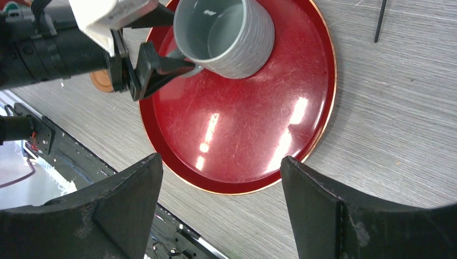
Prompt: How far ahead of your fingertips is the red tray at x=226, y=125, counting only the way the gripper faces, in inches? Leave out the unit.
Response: 5.8

